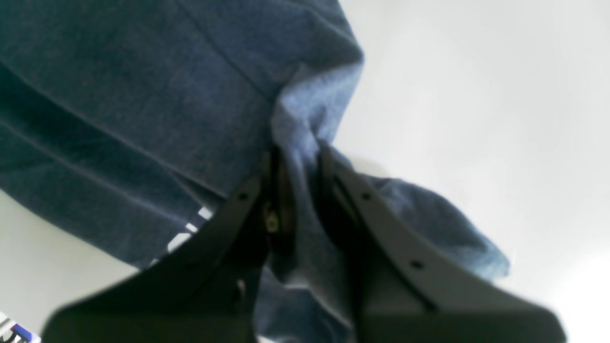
Checking: how far is the spot at column 348, row 192 from my camera right now?
The depth is 8.8cm.

Please compute the straight-line distance between the spot at column 348, row 192 and the spot at column 223, row 100.
roughly 9.0cm

Between the spot at column 452, row 33 and the spot at column 420, row 44, how far is it?
I get 2.5cm.

the depth at the spot at column 506, row 304?
4.7cm, roughly.

How far into the scene is the spot at column 452, row 33, counting from the camera?
18.1cm.

Of the two, the spot at column 420, row 44 and the spot at column 337, row 246, which is closest to the camera?
Should be the spot at column 337, row 246.

Give an estimate of the distance between the spot at column 506, row 304 and the spot at column 456, row 61.
I get 18.5cm.

Looking at this photo, is the spot at column 223, row 100 or the spot at column 456, row 61 farther from where the picture was taken?
It would be the spot at column 456, row 61.

